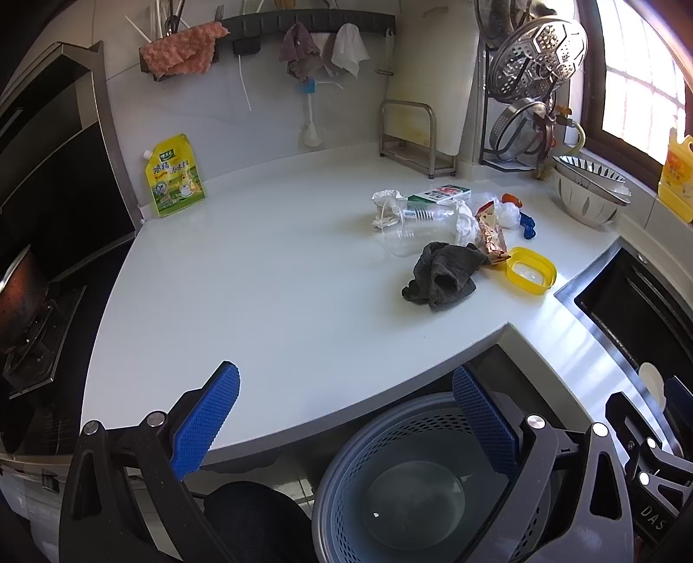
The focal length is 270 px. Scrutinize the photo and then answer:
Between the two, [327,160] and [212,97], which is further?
[327,160]

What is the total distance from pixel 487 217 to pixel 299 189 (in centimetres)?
37.0

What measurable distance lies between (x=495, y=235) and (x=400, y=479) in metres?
0.429

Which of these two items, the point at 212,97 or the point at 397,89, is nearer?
the point at 212,97

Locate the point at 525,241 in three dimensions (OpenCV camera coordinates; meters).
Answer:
(0.278, -0.075, 0.342)

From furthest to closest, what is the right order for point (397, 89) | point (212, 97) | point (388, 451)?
point (397, 89) > point (212, 97) > point (388, 451)

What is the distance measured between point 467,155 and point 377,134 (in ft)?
0.857

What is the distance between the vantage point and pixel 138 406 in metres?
0.181

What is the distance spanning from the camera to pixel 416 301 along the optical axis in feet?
0.876

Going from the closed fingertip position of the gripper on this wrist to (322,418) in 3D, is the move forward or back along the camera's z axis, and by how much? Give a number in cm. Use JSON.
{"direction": "forward", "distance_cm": 5.7}

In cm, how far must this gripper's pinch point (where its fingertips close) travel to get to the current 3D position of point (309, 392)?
9.0

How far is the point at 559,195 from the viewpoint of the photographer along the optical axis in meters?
0.410

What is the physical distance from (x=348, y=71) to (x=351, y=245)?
17.40 inches

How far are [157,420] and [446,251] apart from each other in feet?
0.893

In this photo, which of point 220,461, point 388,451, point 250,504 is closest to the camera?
point 220,461

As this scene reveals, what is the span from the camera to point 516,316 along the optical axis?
0.241m

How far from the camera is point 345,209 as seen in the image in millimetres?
429

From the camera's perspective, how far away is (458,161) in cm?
52.6

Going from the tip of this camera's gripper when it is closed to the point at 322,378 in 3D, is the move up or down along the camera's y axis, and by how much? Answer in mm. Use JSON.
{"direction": "down", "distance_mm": 38}

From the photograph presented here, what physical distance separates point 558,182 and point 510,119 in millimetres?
168

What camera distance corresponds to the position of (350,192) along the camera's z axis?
48.4cm

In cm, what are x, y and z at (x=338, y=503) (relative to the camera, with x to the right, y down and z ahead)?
(-0.8, 22.3, 21.2)

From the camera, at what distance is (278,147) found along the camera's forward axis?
57.0 centimetres

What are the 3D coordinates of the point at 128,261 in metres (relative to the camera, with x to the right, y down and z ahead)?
(-0.414, -0.054, 0.376)

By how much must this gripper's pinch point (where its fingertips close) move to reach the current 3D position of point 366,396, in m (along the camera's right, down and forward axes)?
(0.016, 0.049, 0.066)

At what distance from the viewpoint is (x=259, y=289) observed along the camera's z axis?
0.295m

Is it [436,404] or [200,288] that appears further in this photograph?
[200,288]
